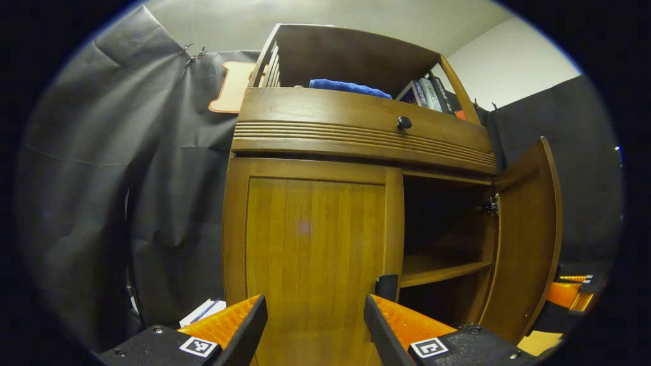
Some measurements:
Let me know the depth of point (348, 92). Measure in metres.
approximately 0.344m

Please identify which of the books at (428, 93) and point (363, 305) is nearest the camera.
point (363, 305)

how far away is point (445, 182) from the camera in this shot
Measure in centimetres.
approximately 37.0cm

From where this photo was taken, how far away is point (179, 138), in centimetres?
approximately 57.9cm

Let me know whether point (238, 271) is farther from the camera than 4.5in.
yes

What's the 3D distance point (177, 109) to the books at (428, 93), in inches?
approximately 34.0in

